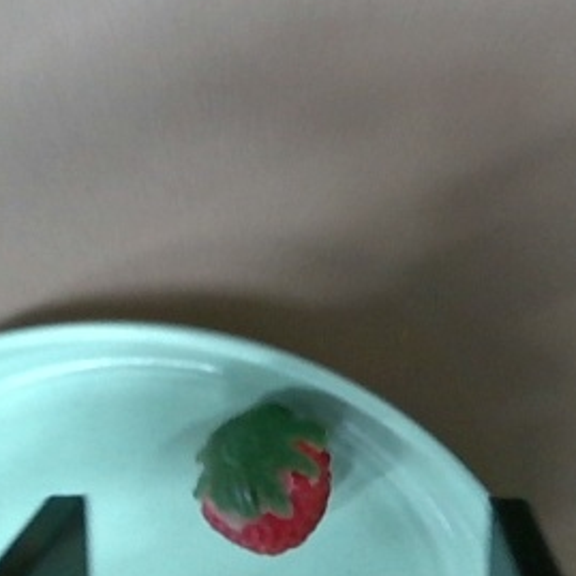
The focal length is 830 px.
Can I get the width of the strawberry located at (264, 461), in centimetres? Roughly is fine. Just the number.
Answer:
3
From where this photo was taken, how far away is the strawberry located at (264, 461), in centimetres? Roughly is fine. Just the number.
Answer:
18
